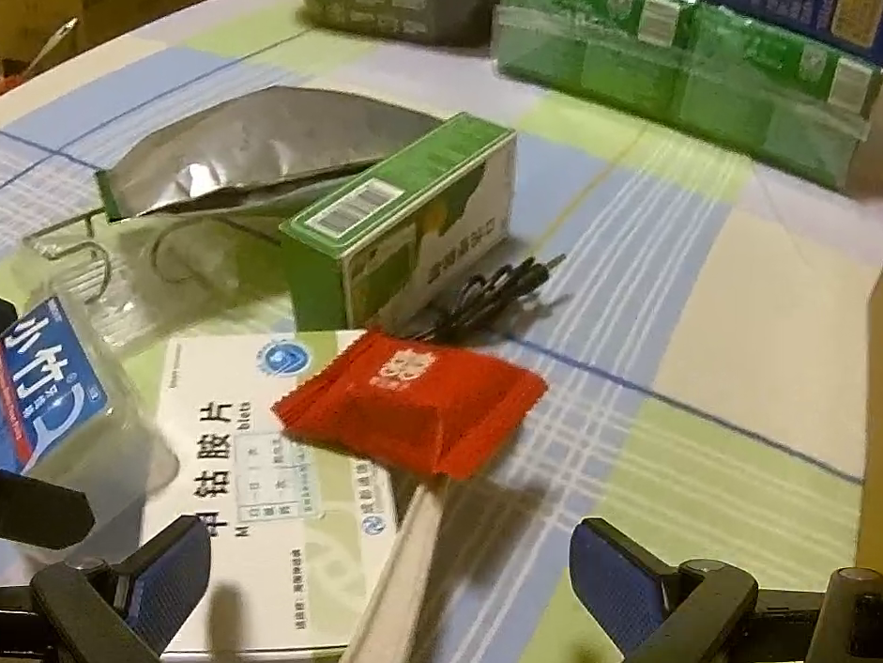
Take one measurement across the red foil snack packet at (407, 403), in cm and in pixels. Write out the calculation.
Real size ≈ 3.7 cm
Edge pixels: (389, 465), (426, 342)
Size in pixels = sqrt((426 - 389)^2 + (465 - 342)^2) = 128 px
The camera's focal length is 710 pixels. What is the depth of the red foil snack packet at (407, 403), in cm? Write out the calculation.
Depth = focal length * real size / size in pixels = 710 * 3.7 / 128 = 20.5 cm
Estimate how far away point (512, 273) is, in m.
0.28
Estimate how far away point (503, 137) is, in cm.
28.5
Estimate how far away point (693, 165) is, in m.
0.40
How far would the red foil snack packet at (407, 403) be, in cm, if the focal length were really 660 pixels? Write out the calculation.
Depth = focal length * real size / size in pixels = 660 * 3.7 / 128 = 19.1 cm
